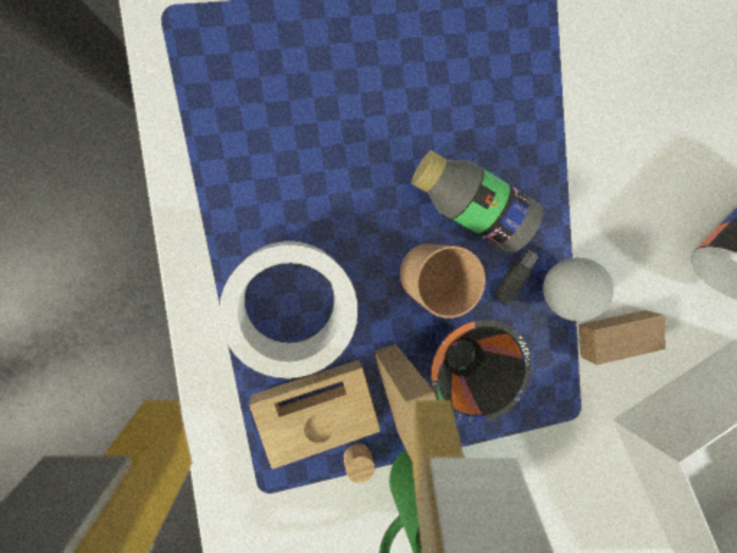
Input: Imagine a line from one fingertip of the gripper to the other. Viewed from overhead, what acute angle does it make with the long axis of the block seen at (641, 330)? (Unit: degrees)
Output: 9
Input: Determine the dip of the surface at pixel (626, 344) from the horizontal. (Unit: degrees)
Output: 0
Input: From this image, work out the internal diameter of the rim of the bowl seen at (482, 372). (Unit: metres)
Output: 0.078
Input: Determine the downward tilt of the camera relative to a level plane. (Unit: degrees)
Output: 77
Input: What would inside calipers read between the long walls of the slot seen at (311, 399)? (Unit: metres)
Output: 0.013
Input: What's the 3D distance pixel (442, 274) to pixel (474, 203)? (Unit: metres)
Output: 0.076
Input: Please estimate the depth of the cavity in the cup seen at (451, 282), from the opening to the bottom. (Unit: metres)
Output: 0.055
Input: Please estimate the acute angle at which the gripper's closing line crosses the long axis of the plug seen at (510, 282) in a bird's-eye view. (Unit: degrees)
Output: 56
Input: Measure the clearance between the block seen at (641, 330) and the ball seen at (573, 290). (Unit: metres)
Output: 0.020
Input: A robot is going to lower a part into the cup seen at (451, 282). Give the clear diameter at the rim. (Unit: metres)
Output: 0.053
